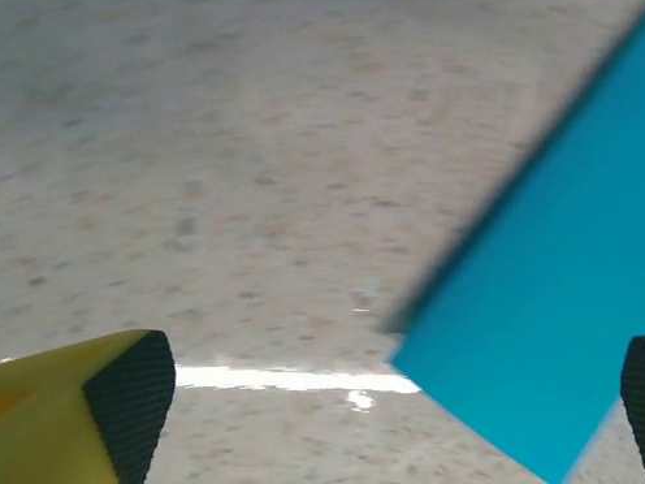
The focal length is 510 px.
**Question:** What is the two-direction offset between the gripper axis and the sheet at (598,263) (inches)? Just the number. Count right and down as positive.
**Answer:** (+3.3, +2.3)

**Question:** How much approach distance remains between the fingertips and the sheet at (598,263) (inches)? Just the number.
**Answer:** 4.2

